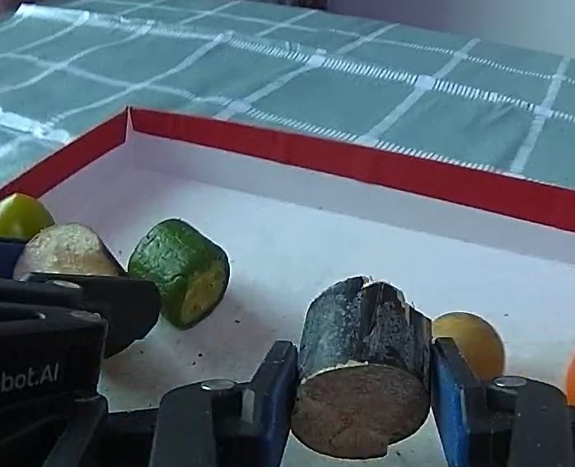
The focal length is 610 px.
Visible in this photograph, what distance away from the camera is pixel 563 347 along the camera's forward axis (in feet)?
0.692

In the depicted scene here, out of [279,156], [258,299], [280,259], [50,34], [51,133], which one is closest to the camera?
[258,299]

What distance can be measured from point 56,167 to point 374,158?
5.77 inches

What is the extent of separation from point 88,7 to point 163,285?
0.544m

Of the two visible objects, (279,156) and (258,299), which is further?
(279,156)

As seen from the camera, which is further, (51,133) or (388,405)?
(51,133)

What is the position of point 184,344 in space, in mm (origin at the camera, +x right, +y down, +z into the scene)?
(-37, 39, 216)

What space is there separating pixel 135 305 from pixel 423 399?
9.4cm

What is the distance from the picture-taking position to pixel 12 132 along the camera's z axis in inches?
14.37

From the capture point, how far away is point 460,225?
264 mm

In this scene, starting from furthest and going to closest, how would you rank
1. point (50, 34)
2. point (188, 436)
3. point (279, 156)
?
point (50, 34) → point (279, 156) → point (188, 436)

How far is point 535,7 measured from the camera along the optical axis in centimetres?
100.0

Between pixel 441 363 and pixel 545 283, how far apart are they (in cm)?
14.5

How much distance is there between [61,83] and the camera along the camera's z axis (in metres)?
0.436

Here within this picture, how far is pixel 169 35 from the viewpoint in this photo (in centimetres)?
52.7

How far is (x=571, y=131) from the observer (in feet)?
1.250

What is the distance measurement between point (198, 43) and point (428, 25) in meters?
0.805

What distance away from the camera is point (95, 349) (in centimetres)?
12.2

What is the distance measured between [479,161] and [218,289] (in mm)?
191

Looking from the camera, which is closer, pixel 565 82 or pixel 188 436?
pixel 188 436

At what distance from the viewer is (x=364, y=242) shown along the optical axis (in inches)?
10.46

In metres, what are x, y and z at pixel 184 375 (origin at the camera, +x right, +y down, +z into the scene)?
(-0.035, 0.048, 0.204)

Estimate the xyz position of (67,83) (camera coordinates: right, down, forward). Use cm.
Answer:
(-16.8, -11.0, 43.6)
